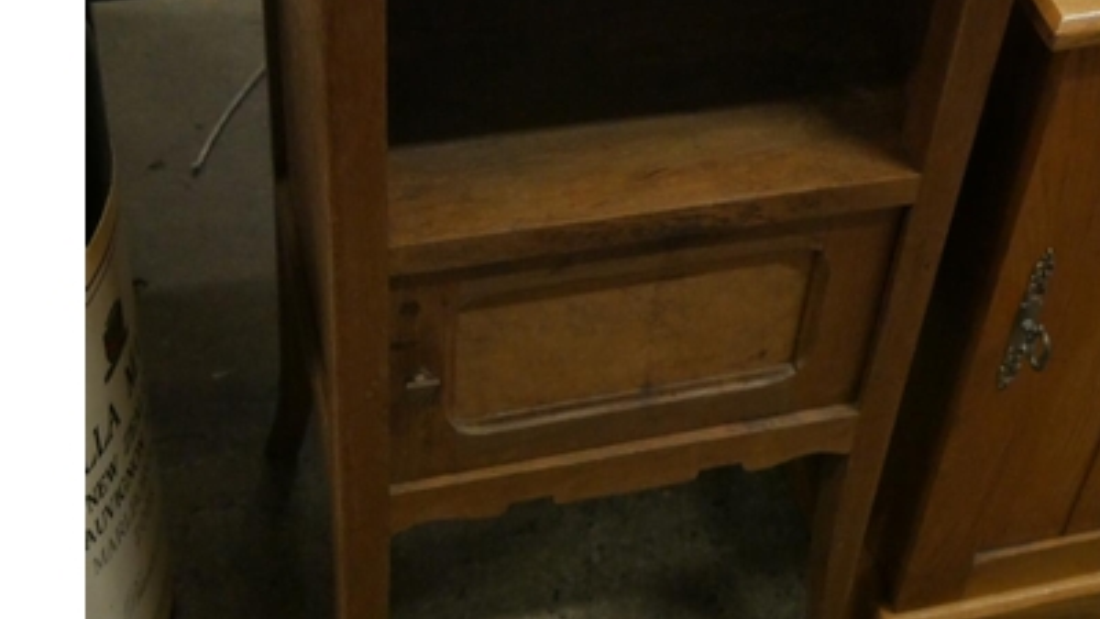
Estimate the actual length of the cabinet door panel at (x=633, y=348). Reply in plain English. Probably 1.0 feet.
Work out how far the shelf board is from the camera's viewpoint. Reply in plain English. That's 4.6 feet.
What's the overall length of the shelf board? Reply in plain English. I'd put the shelf board at 0.9 feet.
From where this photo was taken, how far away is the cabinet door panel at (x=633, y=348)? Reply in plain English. Roughly 4.9 feet from the viewpoint.
